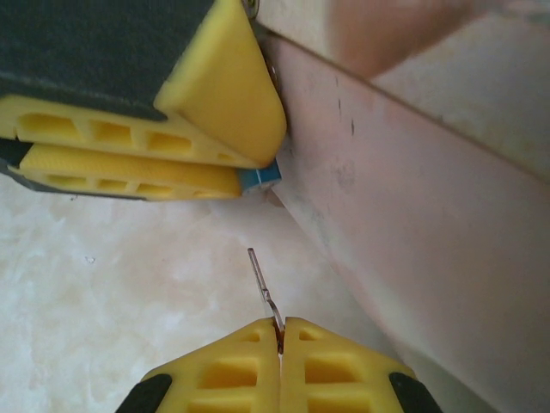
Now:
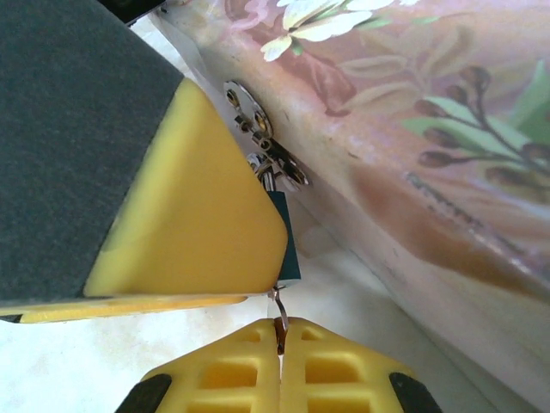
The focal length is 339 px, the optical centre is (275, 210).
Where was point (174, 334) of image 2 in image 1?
[199, 275]
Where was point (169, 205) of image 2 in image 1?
moved
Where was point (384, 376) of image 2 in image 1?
on the gripper
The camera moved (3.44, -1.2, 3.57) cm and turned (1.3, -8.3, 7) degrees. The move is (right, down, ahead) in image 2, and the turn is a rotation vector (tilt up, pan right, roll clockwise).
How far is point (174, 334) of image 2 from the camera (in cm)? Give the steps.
Same point in image 1: (199, 275)
Lens distortion: small
Corrected for the turn = (199, 275) rotated by (-1.3, 8.3, -7) degrees = (258, 287)
Parallax in x = 258 - 174 = 84 px
Pixels from centre = 258 - 275 = -17 px
Depth = (focal length * move right - pixels from centre * move ahead) / parallax = (339 * 3.44 - (-17) * 3.57) / 84 = (1166.16 - (-60.69)) / 84 = 1226.85 / 84 = 14.6 cm
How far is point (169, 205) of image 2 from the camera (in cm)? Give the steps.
Same point in image 1: it moved, so can't triangulate
Estimated depth ~ 4.7 cm
